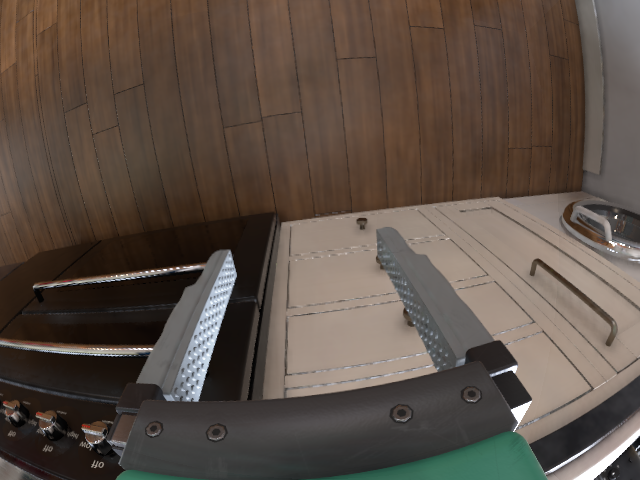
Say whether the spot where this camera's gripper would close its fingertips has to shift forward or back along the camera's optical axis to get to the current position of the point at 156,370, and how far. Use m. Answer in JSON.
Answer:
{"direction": "back", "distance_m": 0.088}

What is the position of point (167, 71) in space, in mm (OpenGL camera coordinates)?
(-485, 536, -781)

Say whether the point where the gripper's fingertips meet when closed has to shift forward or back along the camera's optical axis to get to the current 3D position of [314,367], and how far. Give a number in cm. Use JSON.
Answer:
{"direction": "forward", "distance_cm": 20.9}

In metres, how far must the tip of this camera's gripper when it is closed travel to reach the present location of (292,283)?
0.423

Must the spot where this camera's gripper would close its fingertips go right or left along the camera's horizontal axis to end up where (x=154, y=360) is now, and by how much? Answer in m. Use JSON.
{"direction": "left", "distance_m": 0.046}

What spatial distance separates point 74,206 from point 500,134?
1643mm

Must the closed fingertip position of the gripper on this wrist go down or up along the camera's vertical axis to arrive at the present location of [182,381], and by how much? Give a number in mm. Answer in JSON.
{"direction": "down", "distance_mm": 37}

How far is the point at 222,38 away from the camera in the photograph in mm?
759

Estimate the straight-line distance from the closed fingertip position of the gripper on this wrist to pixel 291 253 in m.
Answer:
0.540

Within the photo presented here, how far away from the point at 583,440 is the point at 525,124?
111.3cm

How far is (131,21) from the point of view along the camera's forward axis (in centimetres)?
68.8

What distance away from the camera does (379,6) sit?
2.451 ft

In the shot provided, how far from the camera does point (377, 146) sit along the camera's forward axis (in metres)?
0.933

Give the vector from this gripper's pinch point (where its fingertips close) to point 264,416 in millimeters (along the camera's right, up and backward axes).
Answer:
(-3, -29, 114)

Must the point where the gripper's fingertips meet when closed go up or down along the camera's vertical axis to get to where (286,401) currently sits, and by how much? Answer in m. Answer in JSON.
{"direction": "down", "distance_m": 0.027}

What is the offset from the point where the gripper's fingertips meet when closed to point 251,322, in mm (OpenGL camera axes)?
(-86, -107, -236)

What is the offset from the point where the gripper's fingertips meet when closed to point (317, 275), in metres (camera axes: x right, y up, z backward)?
(0.004, -0.063, -0.431)

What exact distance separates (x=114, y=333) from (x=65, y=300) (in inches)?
9.93

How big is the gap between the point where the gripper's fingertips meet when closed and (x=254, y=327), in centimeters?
28.2

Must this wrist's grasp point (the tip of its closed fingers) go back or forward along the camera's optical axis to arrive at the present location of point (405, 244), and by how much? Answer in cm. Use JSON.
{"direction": "back", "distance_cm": 2.4}
